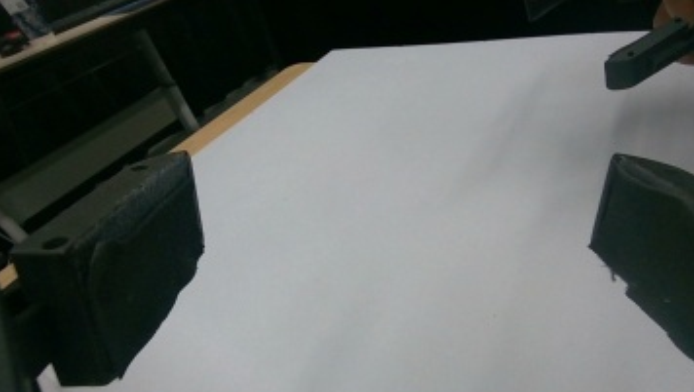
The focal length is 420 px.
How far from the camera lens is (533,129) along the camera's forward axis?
0.363m

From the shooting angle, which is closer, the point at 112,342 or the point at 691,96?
the point at 112,342

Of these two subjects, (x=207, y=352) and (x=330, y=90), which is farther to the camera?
(x=330, y=90)

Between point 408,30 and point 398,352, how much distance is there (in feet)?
4.007

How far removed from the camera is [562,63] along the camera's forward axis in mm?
443

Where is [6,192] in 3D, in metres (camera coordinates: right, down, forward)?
(-1.154, -0.014, 1.480)

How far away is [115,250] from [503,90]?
43.1 centimetres

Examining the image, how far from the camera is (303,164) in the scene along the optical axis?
42.5cm

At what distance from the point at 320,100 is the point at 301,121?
0.169ft

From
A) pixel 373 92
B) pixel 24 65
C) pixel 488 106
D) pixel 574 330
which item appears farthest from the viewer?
pixel 24 65

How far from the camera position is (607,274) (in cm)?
23.3

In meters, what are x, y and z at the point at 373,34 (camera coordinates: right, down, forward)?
(0.089, -0.543, 1.402)

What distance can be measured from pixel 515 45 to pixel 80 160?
1.669m

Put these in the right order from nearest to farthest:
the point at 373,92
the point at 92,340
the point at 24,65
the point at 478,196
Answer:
the point at 92,340
the point at 478,196
the point at 373,92
the point at 24,65

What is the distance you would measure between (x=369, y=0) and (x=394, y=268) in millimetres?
1240

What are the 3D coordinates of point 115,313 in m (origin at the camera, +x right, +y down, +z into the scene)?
(-0.036, 0.018, 0.067)

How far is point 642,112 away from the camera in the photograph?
1.113 feet

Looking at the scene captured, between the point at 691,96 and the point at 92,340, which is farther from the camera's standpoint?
the point at 691,96

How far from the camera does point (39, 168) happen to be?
154.7 cm

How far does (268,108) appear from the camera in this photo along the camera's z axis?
0.567 meters

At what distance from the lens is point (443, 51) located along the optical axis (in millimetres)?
558

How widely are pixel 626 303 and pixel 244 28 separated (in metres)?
2.641

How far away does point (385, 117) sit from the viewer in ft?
1.499
